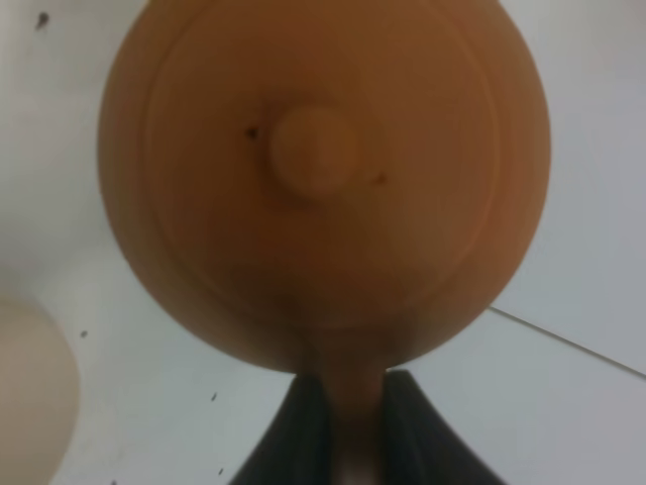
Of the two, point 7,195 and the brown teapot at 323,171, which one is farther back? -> point 7,195
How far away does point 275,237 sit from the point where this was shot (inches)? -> 5.5in
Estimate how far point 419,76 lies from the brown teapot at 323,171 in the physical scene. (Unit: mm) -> 31mm
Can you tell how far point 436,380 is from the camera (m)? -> 0.503m
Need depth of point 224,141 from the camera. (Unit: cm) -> 14.1cm
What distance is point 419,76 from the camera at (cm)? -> 14.2cm
